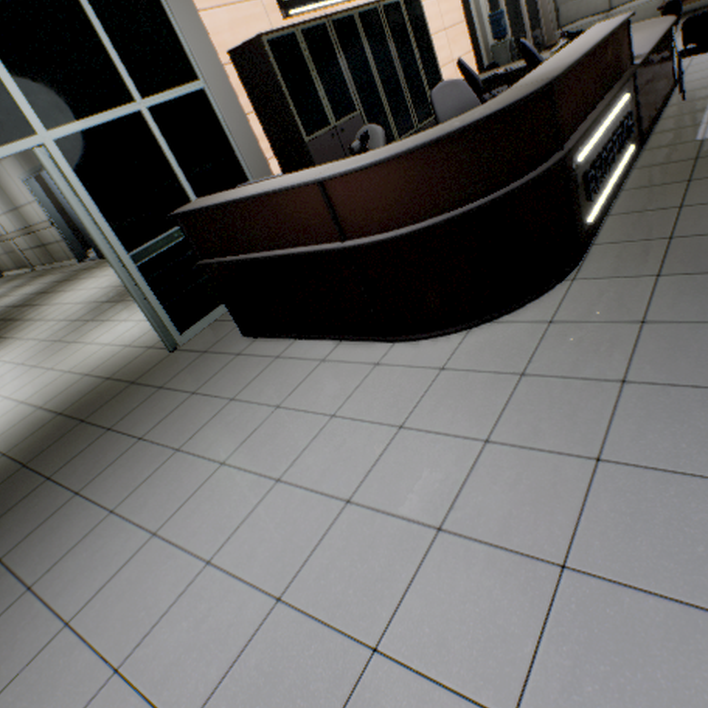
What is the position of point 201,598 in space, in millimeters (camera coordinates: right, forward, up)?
(-652, 2248, -1053)

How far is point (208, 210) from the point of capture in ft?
12.1

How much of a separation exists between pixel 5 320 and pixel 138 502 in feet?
28.0

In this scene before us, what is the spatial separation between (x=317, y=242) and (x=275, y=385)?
41.3 inches

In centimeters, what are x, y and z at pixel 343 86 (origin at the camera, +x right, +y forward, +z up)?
(-10, 569, 313)

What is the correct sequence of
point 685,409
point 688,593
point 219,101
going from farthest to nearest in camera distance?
1. point 219,101
2. point 685,409
3. point 688,593

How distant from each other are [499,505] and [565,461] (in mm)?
341

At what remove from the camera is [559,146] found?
9.72 feet

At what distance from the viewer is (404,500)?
7.31ft

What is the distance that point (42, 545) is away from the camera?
3.07 meters

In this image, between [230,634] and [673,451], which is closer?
[673,451]

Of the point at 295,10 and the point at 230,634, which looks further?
the point at 295,10

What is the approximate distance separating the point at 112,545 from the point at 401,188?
2497 millimetres

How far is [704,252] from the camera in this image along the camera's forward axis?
9.37 ft

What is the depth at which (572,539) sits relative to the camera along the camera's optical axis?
1761 millimetres

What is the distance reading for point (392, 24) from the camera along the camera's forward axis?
6291 millimetres

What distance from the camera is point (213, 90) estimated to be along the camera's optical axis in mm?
5043

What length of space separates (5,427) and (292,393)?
3267 mm

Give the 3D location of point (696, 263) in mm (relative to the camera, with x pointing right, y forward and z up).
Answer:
(2041, 2799, 544)

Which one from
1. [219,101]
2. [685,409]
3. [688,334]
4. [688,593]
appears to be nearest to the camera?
[688,593]

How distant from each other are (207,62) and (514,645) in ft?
18.0

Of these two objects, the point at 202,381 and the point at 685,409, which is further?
the point at 202,381

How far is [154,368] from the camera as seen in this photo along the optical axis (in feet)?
15.5
